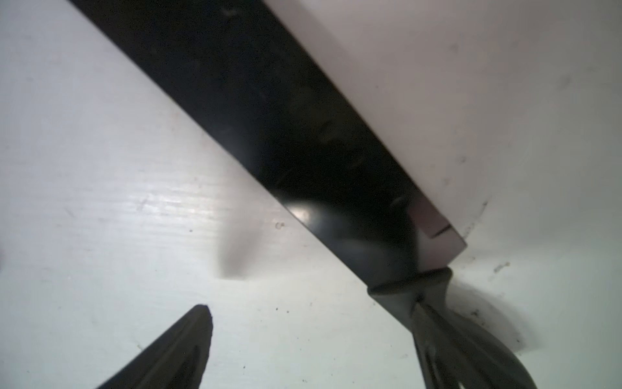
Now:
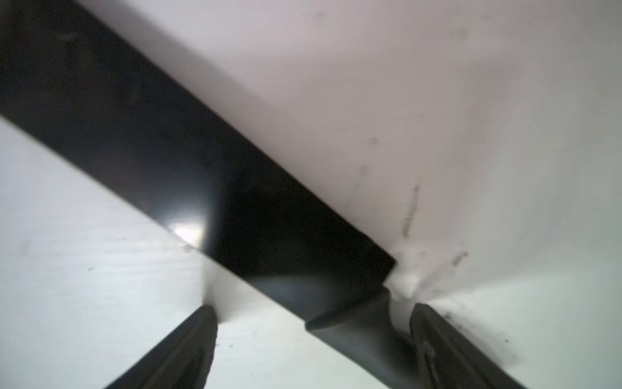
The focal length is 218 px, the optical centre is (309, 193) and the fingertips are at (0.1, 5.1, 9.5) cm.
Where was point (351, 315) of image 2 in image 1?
[413, 287]
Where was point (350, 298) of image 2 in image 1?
[416, 272]
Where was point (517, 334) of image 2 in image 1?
[540, 322]
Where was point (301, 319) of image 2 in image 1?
[365, 285]
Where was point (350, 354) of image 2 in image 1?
[404, 322]
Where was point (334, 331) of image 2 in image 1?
[394, 299]
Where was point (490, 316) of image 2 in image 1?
[522, 301]
